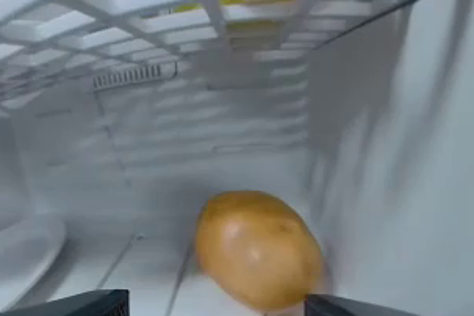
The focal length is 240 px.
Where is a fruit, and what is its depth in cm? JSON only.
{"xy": [255, 244], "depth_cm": 12.7}
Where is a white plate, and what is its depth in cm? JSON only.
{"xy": [14, 258], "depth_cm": 17.8}
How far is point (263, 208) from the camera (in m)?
0.144
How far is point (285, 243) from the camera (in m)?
0.125
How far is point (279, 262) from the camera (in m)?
0.120
